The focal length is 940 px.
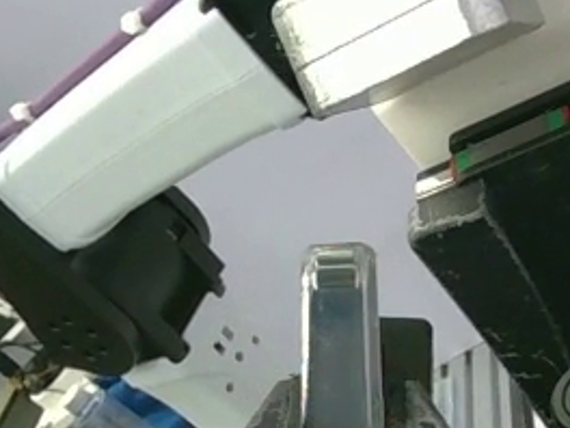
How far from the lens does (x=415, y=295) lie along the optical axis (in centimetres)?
88.3

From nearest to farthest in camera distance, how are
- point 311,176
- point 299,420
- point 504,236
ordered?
point 299,420, point 504,236, point 311,176

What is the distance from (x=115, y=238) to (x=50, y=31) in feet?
1.237

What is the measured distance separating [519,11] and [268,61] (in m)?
0.153

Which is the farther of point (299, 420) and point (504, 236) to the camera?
point (504, 236)

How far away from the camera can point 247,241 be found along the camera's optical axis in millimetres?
879

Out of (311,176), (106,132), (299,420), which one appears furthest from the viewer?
(311,176)

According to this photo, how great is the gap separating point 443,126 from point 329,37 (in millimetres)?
51

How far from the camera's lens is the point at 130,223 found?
48.2cm

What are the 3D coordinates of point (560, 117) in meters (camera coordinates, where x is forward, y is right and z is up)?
(0.205, 0.061, 0.021)

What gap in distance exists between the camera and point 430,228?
210 mm

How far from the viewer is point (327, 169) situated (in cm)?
82.6

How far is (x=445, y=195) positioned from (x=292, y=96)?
122 millimetres

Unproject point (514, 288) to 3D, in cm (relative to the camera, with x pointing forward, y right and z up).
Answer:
(21.2, 5.4, -1.7)

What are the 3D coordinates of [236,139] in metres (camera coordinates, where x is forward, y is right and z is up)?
(0.355, -0.017, 0.027)

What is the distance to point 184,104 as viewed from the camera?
35.3 centimetres

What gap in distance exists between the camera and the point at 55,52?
0.809 m

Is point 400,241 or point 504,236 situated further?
point 400,241

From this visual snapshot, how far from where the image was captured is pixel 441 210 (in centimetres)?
21.2

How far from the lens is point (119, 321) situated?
0.463m

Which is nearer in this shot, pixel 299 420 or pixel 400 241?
pixel 299 420

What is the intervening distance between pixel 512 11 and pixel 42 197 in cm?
29.9

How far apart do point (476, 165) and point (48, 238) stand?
281 mm
